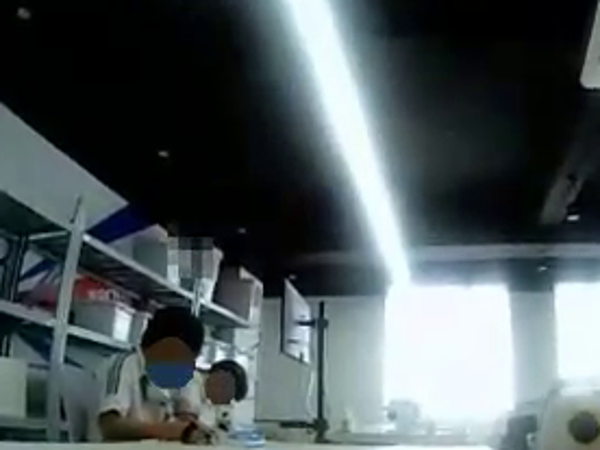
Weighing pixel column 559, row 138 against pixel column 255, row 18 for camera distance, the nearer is pixel column 255, row 18.
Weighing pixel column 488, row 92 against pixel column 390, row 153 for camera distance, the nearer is pixel column 488, row 92.
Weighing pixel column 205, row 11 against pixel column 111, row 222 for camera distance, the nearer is pixel column 205, row 11.
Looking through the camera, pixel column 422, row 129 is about 3.09 m away.
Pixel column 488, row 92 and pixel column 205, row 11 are 1.76 m apart.
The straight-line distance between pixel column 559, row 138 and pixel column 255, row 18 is 2.19 m.
